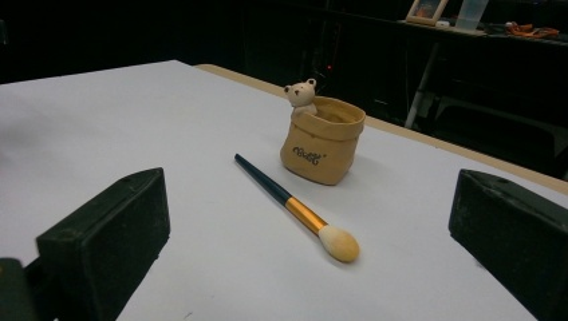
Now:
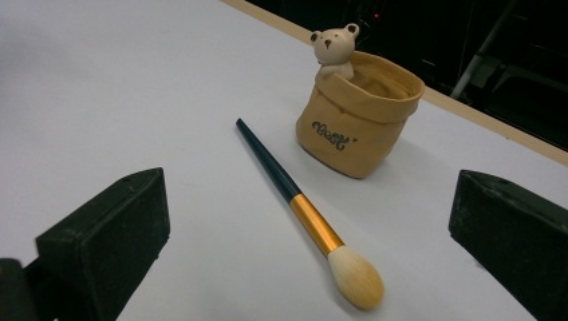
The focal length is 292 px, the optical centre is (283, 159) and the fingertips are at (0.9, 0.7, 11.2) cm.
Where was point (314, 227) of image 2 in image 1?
[305, 216]
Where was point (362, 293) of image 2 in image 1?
[344, 250]
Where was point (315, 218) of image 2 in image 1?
[305, 211]
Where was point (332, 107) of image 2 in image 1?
[306, 135]
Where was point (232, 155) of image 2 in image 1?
[235, 180]
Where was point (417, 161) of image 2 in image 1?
[373, 169]
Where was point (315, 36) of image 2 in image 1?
[287, 89]
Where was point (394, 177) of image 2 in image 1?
[358, 181]
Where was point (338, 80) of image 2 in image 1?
[307, 116]
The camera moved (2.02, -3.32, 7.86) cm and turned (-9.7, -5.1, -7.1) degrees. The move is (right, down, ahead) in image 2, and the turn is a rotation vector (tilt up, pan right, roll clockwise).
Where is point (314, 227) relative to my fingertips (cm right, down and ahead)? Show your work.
In image 1: (305, 216)
Lens distortion: small
Corrected for the turn = (305, 216) rotated by (9.7, 5.1, 7.1) degrees = (327, 170)
Shift in y = 170 − 227 = -57 px
Pixels from centre = 170 − 159 = 11 px
Depth = (focal length × move down − pixels from centre × move ahead) ÷ shift = (292 × (-3.32) − 11 × 7.86) ÷ (-57) = (-969.44 − 86.46) ÷ (-57) = -1055.9 ÷ (-57) = 18.5 cm
Right of the camera = (x − centre x) × depth ÷ focal length = (314 − 283) × 18.5 ÷ 292 = 2.0 cm
Down from the camera = (y − centre y) × depth ÷ focal length = (227 − 159) × 18.5 ÷ 292 = 4.3 cm
Offset = (right, down, depth) − fingertips = (2.0, 4.3, 18.5) − (0.9, 0.7, 11.2) = (1.1, 3.6, 7.3) cm
If I closed now, would that point be between the fingertips? no
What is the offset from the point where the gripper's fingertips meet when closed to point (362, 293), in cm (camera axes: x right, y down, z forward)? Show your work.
In image 1: (344, 250)
Lens distortion: small
Corrected for the turn = (344, 250) rotated by (9.7, 5.1, 7.1) degrees = (360, 208)
Shift in y = 208 − 293 = -85 px
Pixels from centre = 208 − 159 = 49 px
Depth = (focal length × move down − pixels from centre × move ahead) ÷ shift = (292 × (-3.32) − 49 × 7.86) ÷ (-85) = (-969.44 − 385.14) ÷ (-85) = -1354.58 ÷ (-85) = 15.9 cm
Right of the camera = (x − centre x) × depth ÷ focal length = (362 − 283) × 15.9 ÷ 292 = 4.3 cm
Down from the camera = (y − centre y) × depth ÷ focal length = (293 − 159) × 15.9 ÷ 292 = 7.3 cm
Offset = (right, down, depth) − fingertips = (4.3, 7.3, 15.9) − (0.9, 0.7, 11.2) = (3.4, 6.6, 4.7) cm
If I closed now, would that point be between the fingertips? no
